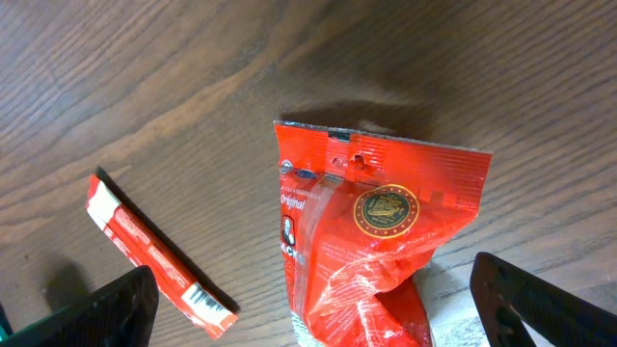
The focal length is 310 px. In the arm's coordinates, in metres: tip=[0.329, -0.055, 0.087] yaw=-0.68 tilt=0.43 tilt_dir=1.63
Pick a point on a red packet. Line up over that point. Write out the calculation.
Red packet: pixel (382, 192)
Going straight down, the gripper lands at: (334, 242)
Gap right in the image ≈ 0.019 m
Gap up in the image ≈ 0.021 m
Image right, in the arm's axes = (cos(yaw), sin(yaw)) = (cos(-0.68), sin(-0.68)) = (0.778, -0.629)
Image up, in the arm's axes = (-sin(yaw), cos(yaw)) = (0.629, 0.778)
Move = gap right × image right + gap up × image up = 0.019 × (0.778, -0.629) + 0.021 × (0.629, 0.778) = (0.028, 0.004) m
Target = tip + move = (0.329, -0.055) + (0.028, 0.004) = (0.357, -0.051) m
Distance to move = √(0.028² + 0.004²) = 0.028 m
Lined up to begin with (within 0.02 m)? 0.028 ≥ 0.02, so no
